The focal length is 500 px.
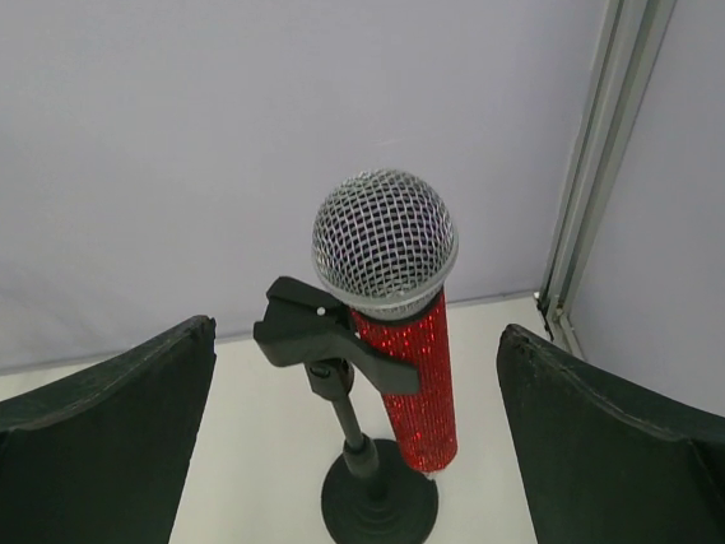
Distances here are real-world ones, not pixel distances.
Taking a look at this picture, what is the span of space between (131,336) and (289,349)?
18.28 inches

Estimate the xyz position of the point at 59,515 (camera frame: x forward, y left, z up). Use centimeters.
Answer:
(7.5, 4.6, -3.7)

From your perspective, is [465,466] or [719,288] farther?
[465,466]

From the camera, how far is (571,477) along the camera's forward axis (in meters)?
0.096

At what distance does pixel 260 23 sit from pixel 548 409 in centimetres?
32.8

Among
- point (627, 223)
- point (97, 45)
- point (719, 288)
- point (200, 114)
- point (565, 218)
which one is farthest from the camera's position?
point (565, 218)

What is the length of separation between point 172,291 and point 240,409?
15.1 cm

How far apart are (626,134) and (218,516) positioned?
1.639 ft

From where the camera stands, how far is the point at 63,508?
0.076 metres

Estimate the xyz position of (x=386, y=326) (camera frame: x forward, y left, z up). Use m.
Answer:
(0.188, -0.009, -0.021)

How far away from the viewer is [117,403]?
0.092m

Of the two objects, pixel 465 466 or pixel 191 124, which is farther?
pixel 465 466

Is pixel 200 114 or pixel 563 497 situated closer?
pixel 563 497

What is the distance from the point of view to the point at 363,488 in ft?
1.517

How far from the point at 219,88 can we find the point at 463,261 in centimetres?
31.1

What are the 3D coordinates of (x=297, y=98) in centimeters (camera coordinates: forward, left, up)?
(38.8, 5.1, 13.5)

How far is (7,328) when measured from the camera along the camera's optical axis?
0.575 m

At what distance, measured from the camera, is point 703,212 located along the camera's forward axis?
0.323 meters

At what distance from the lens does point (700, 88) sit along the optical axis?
1.016 feet

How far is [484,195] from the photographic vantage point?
483 mm

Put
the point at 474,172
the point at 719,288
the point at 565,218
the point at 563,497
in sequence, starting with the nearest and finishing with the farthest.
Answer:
the point at 563,497
the point at 719,288
the point at 474,172
the point at 565,218

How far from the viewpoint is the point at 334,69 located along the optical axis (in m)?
0.372

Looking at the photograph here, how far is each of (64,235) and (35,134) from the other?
4.49 inches
